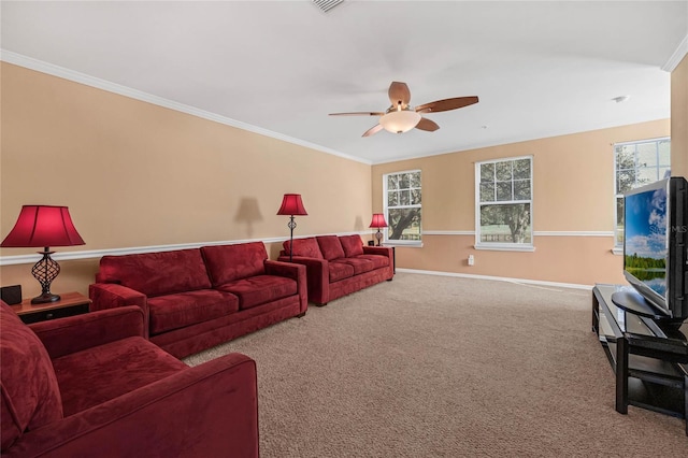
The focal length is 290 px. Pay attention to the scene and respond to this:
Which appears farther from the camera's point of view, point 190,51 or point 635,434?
point 190,51

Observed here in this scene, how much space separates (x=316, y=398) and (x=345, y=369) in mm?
393

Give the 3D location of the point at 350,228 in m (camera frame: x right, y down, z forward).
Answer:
(0.14, -0.01, 5.98)

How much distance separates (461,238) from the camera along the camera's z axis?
543 centimetres

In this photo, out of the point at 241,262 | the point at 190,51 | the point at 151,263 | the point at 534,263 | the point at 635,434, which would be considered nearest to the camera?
the point at 635,434

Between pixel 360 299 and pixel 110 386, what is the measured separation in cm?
311

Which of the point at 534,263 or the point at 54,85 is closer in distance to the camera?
the point at 54,85

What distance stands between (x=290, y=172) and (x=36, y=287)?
3.15 meters

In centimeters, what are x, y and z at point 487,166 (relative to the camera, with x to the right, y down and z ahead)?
(260, -114, 523)

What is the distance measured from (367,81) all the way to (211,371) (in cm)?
269

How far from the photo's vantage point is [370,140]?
15.8ft

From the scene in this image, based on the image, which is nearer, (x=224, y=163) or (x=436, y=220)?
(x=224, y=163)

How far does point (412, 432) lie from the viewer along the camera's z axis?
4.99ft

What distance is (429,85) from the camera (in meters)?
2.88

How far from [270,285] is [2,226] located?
2138mm

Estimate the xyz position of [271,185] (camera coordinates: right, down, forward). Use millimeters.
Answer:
(-1090, -654, 4340)

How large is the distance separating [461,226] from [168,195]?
4719mm

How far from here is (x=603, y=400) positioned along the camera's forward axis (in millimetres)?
1757

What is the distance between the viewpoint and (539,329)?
2.87 meters

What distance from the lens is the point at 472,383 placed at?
1.97 metres

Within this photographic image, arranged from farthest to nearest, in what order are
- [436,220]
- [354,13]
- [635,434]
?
[436,220] > [354,13] > [635,434]

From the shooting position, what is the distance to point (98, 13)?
188cm

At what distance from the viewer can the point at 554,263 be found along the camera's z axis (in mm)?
4594
